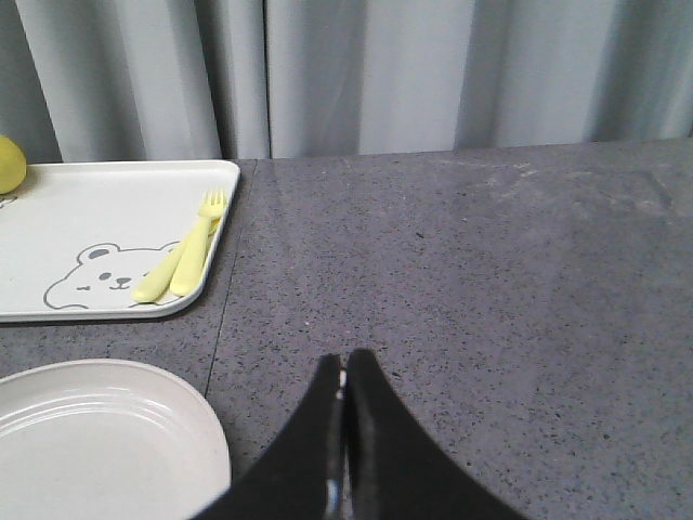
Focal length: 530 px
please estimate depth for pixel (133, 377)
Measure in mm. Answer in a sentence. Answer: Pixel (133, 377) is at a depth of 331 mm.
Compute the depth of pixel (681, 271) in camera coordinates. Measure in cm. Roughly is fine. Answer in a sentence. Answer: Pixel (681, 271) has a depth from the camera of 45 cm.
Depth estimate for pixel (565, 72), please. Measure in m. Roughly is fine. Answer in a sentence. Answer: The estimated depth of pixel (565, 72) from the camera is 0.64 m.
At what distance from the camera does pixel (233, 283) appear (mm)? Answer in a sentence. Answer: The z-distance from the camera to pixel (233, 283) is 444 mm.
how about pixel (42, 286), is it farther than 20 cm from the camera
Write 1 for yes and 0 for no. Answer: 1
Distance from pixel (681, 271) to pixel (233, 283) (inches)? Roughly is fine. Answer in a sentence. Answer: The segment joining pixel (233, 283) and pixel (681, 271) has a length of 15 in.
